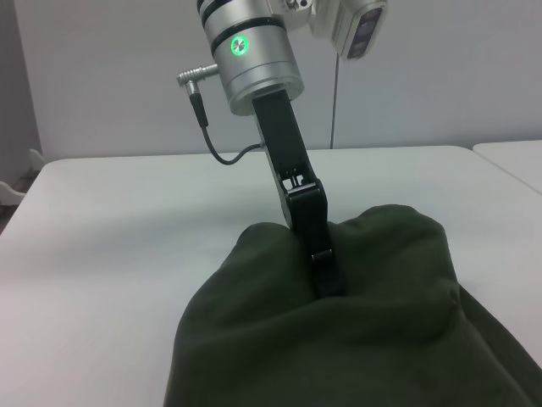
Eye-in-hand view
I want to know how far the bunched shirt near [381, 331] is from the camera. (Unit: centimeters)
Roughly 34.7 cm

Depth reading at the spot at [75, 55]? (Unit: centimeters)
Roughly 66.1 cm

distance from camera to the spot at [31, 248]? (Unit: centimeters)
Roughly 48.5 cm

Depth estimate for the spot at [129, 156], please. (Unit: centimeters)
Roughly 73.0 cm

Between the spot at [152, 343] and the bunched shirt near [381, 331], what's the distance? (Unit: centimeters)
Roughly 16.1 cm

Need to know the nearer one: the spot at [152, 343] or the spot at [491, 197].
The spot at [152, 343]

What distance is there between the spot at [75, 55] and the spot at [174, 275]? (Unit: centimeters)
Roughly 36.9 cm

